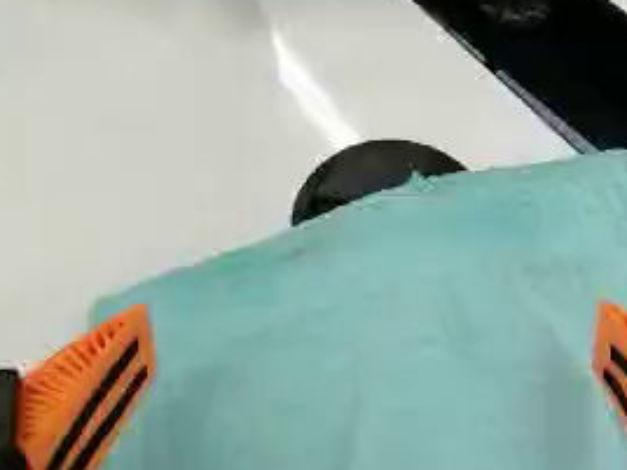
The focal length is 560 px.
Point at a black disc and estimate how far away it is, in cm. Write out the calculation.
Location: (377, 169)
Opposite edges: (296, 194), (436, 148)
Size in pixels = sqrt((436 - 296)^2 + (194 - 148)^2) = 147 px
Real size ≈ 7.0 cm
Depth = focal length * real size / size in pixels = 560 * 7.0 / 147 = 26.7 cm
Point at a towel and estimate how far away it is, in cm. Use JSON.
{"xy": [368, 408], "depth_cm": 18.2}
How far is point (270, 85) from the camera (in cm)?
29.4
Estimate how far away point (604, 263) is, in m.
0.211
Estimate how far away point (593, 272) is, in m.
0.209
